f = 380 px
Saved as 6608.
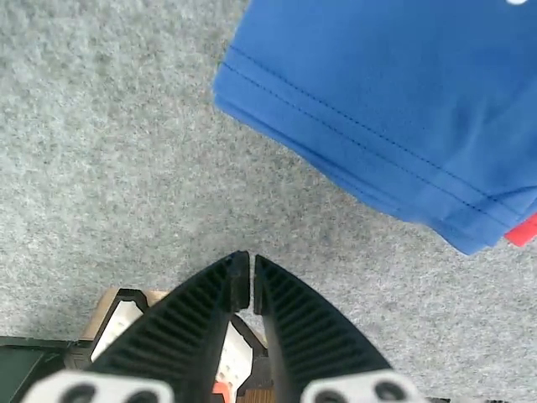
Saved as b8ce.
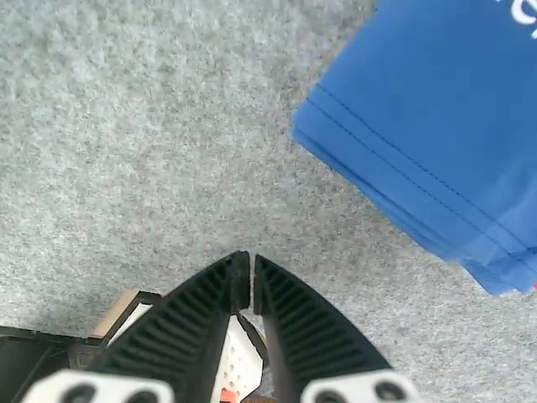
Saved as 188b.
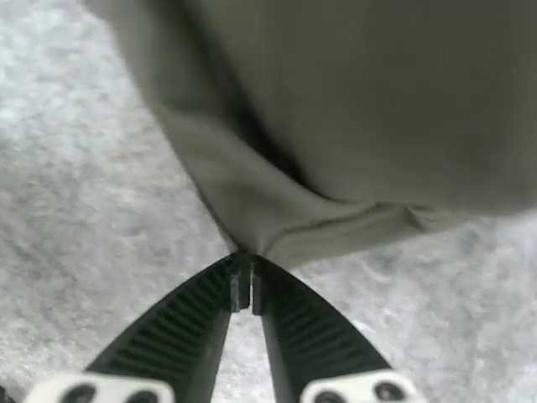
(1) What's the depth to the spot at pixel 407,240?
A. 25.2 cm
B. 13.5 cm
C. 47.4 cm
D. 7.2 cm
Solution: B.
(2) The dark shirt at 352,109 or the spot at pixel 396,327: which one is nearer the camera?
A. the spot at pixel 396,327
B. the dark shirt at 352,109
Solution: B.
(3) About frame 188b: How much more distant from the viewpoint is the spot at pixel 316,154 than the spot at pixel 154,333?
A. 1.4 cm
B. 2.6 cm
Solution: B.
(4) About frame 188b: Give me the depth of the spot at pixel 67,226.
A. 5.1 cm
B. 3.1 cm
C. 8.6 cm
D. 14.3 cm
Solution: D.
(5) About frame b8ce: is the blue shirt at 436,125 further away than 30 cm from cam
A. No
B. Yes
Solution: A.
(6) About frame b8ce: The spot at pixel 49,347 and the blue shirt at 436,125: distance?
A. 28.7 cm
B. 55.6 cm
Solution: A.
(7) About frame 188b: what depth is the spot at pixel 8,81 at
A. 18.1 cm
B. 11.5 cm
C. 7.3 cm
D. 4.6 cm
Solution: B.
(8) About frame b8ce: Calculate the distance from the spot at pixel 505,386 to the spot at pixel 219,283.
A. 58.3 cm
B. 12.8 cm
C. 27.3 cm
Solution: C.
